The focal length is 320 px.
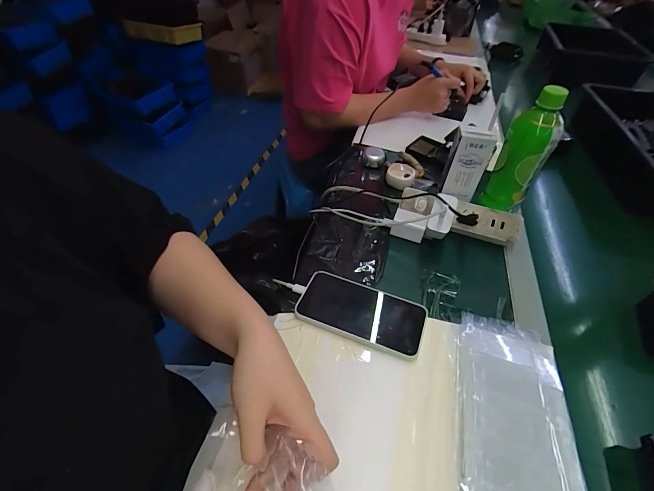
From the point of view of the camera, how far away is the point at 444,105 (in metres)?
0.71

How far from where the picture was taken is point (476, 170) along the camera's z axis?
0.49 metres

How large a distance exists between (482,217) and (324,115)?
1.268 feet

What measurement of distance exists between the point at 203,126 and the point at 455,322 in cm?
191.2

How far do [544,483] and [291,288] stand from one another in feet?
1.05

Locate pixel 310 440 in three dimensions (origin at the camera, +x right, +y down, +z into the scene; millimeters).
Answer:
(-13, 156, 257)

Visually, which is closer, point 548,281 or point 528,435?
point 528,435

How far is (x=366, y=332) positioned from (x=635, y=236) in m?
0.56

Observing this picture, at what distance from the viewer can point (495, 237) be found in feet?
1.54

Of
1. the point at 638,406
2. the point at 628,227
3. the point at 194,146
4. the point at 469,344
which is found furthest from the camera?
the point at 194,146

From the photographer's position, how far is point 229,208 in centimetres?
158.2

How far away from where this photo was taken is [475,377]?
333 millimetres

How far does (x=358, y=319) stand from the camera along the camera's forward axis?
15.52 inches

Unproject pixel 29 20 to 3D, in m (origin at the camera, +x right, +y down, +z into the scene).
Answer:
(-1.206, -0.915, 1.355)

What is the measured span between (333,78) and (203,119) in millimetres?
1520

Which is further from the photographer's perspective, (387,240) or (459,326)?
(387,240)

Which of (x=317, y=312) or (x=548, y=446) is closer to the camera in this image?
(x=548, y=446)

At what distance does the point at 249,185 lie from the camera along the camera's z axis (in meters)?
1.64

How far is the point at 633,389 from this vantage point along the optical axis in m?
0.41

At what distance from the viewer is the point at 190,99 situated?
63.00 inches

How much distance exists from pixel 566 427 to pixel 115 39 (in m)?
2.00

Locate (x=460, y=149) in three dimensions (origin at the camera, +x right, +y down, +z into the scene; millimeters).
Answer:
(201, -144, 478)

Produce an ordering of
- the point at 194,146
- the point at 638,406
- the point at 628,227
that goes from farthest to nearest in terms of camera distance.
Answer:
the point at 194,146, the point at 628,227, the point at 638,406
